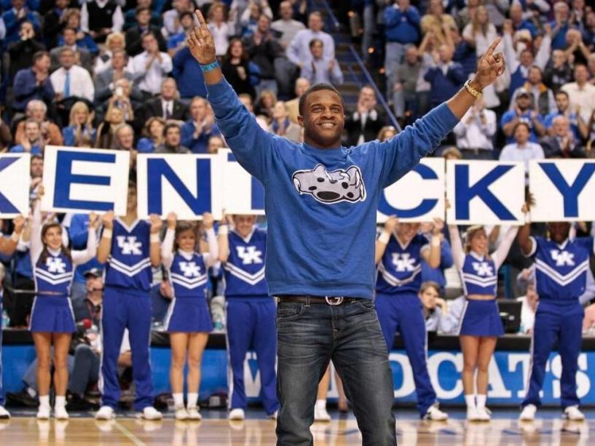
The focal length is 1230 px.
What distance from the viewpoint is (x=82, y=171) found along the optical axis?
1049 cm

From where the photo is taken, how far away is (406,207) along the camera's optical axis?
10.7m

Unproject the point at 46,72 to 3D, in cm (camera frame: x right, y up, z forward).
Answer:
(-286, 172, 1394)

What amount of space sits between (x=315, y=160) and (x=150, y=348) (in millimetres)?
6990

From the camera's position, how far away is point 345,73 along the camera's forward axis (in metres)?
17.3

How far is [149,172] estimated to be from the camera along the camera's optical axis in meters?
10.6

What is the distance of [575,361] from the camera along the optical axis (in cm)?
1085

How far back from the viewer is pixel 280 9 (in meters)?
17.1

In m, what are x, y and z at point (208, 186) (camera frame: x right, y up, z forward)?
(-0.77, 0.32, 10.67)

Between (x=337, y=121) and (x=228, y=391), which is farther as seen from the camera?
(x=228, y=391)

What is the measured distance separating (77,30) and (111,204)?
16.5 ft

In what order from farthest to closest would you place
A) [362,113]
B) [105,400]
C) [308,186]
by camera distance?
[362,113], [105,400], [308,186]

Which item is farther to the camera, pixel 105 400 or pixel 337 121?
pixel 105 400

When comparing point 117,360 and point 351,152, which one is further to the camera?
point 117,360

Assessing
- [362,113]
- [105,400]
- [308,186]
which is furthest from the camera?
[362,113]

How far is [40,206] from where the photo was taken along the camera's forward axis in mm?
10626

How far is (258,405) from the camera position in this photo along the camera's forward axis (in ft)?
38.7

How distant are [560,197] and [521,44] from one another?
587 centimetres

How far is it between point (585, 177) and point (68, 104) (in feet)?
19.5

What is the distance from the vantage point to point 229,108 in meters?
4.73

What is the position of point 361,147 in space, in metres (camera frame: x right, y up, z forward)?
(0.26, 0.31, 5.04)

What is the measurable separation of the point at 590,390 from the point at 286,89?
5.71m

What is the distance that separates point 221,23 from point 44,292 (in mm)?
6120
